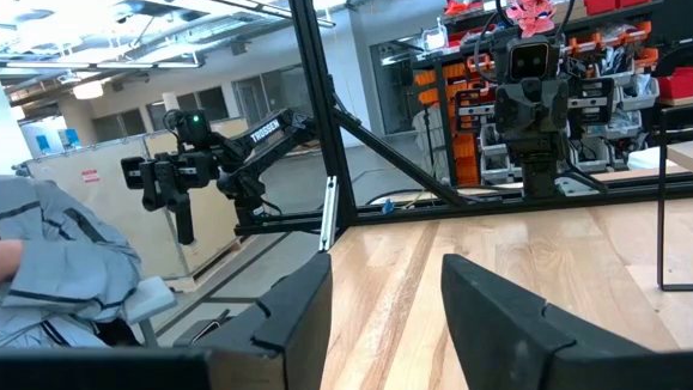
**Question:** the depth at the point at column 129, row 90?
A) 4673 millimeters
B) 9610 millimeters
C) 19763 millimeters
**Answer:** A

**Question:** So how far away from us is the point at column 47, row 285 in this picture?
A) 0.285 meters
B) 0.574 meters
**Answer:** B

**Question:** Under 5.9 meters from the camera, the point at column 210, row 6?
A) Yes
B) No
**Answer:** A

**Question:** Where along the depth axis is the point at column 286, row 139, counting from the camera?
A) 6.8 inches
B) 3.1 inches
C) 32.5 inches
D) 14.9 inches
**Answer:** C

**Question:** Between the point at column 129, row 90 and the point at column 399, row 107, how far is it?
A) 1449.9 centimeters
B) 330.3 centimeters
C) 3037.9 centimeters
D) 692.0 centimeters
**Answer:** B

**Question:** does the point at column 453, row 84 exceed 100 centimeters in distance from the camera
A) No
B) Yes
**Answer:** B

